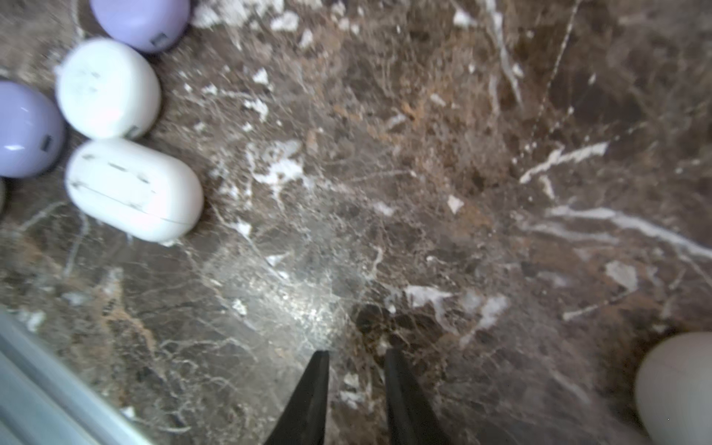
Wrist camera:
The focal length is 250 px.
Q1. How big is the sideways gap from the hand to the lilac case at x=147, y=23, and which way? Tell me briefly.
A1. Looks like 0.107 m left.

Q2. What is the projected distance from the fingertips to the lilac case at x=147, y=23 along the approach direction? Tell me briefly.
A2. Still 0.093 m.

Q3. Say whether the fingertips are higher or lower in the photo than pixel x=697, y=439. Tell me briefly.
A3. The fingertips are higher in the photo.

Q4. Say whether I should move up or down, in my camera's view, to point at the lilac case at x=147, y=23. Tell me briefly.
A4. In the picture, up.

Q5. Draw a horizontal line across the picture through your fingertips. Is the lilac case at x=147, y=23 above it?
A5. Yes.

